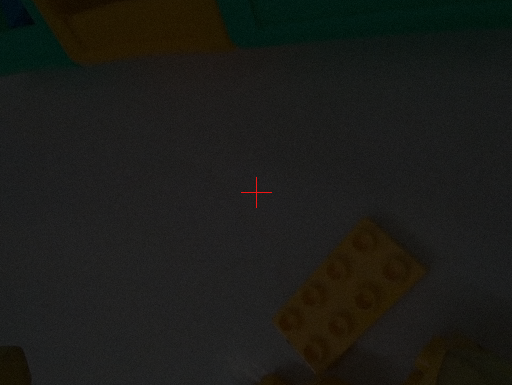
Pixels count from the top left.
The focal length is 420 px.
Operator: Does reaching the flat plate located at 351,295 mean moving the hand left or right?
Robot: Right.
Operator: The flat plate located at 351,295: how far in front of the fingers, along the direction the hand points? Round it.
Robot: Around 7 centimeters.
